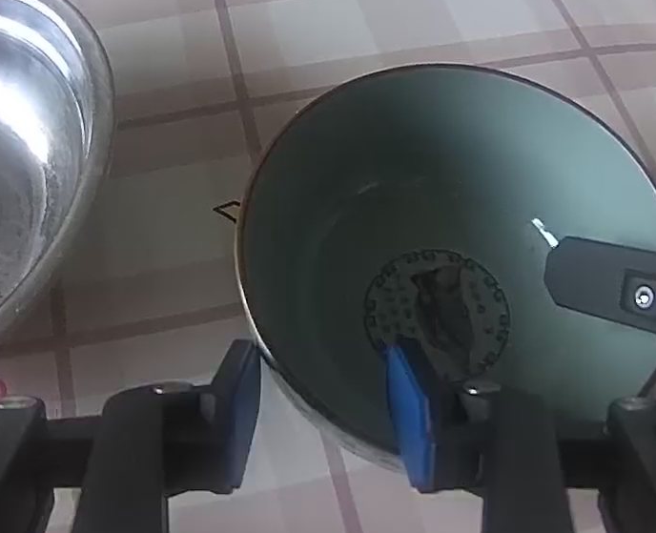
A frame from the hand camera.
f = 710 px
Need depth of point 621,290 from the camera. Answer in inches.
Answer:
6.3 inches
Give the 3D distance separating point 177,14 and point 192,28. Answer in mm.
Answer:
11 millimetres
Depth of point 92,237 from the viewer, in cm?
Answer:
22.7 centimetres
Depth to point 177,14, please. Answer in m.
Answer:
0.276 metres
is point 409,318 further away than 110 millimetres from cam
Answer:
yes
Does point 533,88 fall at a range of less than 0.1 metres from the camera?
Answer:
no
